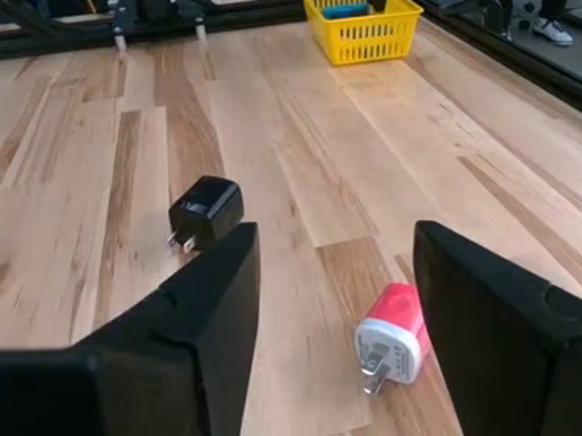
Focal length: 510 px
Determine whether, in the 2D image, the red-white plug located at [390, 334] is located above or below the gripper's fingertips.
below
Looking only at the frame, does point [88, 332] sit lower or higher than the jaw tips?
lower
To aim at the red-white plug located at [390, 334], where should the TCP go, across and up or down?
3.1 centimetres right, 9.5 centimetres down
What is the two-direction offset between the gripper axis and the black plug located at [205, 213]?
6.6 centimetres left, 8.6 centimetres down
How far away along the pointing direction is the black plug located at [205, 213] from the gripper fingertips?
approximately 18.0 centimetres
